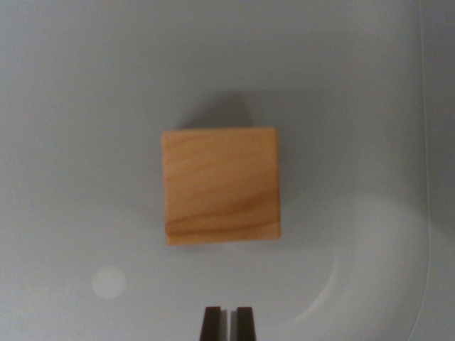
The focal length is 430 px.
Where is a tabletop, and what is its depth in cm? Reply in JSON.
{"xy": [85, 106], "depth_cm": 19.8}
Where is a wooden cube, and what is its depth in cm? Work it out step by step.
Location: (220, 186)
Edges: (163, 187), (279, 182)
Size in pixels = sqrt((279 - 163)^2 + (187 - 182)^2) = 116 px
Physical size: about 4.4 cm
Depth = focal length * physical size / size in pixels = 430 * 4.4 / 116 = 16.3 cm
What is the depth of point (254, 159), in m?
0.164
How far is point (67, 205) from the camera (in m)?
0.200
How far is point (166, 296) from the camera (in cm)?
20.8
